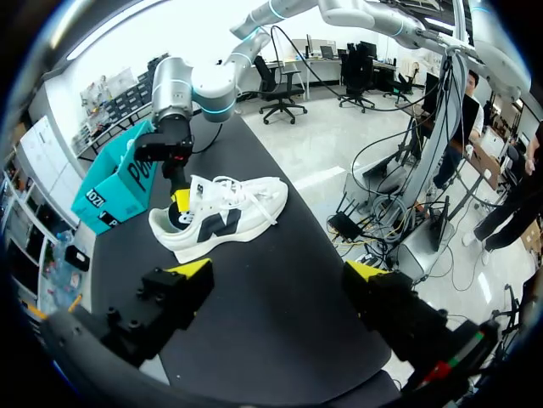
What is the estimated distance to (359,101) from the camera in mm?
2352

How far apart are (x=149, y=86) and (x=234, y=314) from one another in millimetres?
3050

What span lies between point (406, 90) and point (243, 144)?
4607 mm

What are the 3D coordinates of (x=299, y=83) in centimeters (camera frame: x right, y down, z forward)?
(45.1, -215.3, 279.0)

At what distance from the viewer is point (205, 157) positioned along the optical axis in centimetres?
55.9

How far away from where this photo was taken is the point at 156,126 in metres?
0.289

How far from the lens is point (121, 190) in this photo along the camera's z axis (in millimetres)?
351

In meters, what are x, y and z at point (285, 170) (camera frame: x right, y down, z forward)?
(0.097, -0.268, 1.596)

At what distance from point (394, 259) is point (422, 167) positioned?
0.508 m

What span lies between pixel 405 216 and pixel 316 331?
876 millimetres

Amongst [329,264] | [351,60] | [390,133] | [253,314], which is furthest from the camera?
[390,133]

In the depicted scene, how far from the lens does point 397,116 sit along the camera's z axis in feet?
7.391

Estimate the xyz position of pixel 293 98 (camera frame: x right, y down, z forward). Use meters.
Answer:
(0.324, -1.792, 2.777)

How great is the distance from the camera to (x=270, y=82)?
1829mm

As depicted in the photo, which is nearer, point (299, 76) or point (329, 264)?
point (329, 264)

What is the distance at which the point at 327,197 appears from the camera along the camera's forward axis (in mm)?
1346

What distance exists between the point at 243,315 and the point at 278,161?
1.550 m

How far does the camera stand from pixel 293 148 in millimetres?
1807

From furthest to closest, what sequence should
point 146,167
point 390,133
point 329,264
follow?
point 390,133, point 146,167, point 329,264

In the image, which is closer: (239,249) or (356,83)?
(239,249)

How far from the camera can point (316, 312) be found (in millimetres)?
250

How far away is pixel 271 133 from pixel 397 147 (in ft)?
5.118

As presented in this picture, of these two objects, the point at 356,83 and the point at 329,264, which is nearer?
the point at 329,264
